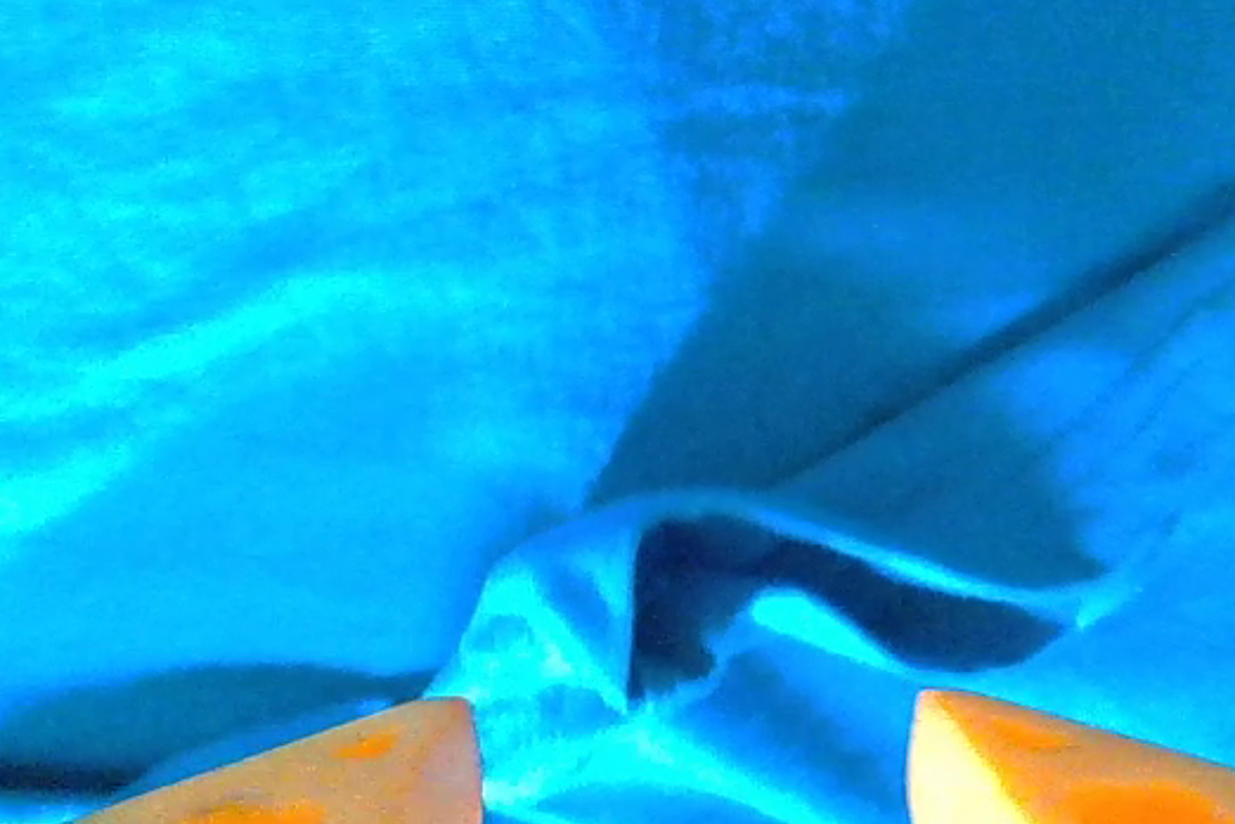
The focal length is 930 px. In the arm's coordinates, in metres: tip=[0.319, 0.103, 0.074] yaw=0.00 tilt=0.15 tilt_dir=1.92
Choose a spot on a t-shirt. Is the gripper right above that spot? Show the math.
T-shirt: pixel (632, 600)
Where the gripper would land: (708, 534)
Gap right in the image: about -0.011 m
Gap up in the image: about -0.008 m
Image right, in the arm's axes = (cos(yaw), sin(yaw)) = (cos(0.00), sin(0.00)) = (1.000, 0.000)
Image up, in the arm's axes = (-sin(yaw), cos(yaw)) = (0.000, 1.000)
Move = gap right * image right + gap up * image up = -0.011 * (1.000, 0.000) + (-0.008) * (0.000, 1.000) = (-0.011, -0.008) m
Target = tip + move = (0.319, 0.103) + (-0.011, -0.008) = (0.308, 0.095) m
Length of the move = sqrt((-0.011)^2 + (-0.008)^2) = 0.014 m
Lined up (within 0.02 m)? 0.014 < 0.02, so yes
